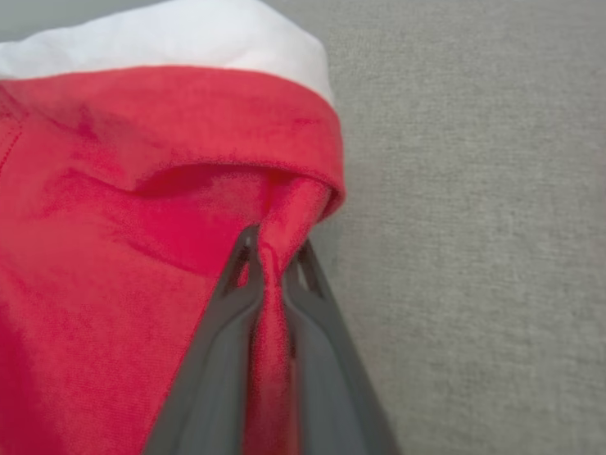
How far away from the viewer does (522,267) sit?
144 millimetres

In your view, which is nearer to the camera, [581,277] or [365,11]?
[581,277]

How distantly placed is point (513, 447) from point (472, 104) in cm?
13.6

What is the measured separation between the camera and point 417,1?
24.1cm

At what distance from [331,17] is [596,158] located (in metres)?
0.162

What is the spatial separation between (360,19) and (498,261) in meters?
0.166

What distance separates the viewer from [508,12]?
22.0 cm

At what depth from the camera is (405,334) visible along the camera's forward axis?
5.51 inches

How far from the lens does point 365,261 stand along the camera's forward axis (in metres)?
0.155

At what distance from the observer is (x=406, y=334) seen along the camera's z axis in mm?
140

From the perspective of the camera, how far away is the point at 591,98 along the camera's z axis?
0.177 metres

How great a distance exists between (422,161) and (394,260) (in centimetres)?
4.7

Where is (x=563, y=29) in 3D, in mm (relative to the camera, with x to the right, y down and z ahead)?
(131, -100, 205)

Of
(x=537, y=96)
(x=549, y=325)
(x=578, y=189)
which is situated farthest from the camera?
(x=537, y=96)

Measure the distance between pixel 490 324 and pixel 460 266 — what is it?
0.022m

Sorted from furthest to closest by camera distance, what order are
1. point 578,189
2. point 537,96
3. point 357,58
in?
1. point 357,58
2. point 537,96
3. point 578,189

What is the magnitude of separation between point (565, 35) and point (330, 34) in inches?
4.73

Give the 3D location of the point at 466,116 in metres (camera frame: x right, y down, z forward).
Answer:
(0.072, -0.050, 0.182)

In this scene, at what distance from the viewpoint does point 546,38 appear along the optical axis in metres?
0.202

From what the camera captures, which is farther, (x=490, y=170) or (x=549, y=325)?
(x=490, y=170)

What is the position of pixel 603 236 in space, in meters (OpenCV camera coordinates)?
(0.105, 0.003, 0.145)

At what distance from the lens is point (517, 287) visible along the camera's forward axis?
0.141 metres
